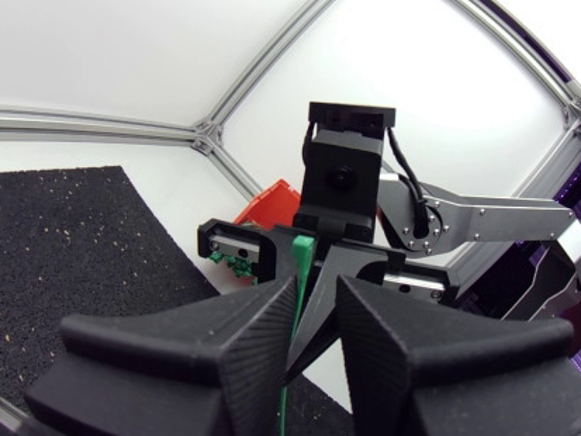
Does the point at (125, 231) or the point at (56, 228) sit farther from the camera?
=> point at (125, 231)
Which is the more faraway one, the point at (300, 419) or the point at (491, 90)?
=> point at (491, 90)
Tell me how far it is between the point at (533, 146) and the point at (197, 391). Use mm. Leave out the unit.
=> 850
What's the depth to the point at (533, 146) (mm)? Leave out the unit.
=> 602
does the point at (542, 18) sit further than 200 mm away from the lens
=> yes
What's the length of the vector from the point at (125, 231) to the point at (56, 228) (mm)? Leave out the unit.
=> 109
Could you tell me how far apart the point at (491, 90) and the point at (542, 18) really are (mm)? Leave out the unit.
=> 233
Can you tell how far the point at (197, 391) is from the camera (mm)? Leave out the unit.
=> 40
